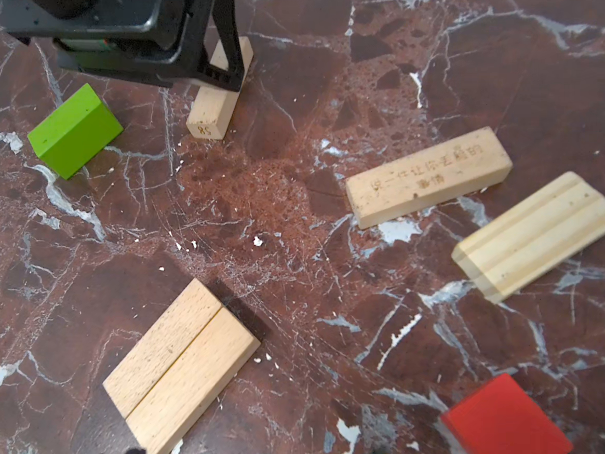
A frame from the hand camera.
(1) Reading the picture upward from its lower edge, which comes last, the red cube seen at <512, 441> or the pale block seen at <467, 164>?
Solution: The pale block.
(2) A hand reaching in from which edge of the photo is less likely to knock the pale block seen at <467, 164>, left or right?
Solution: Left.
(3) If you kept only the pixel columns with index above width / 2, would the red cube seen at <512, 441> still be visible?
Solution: Yes.
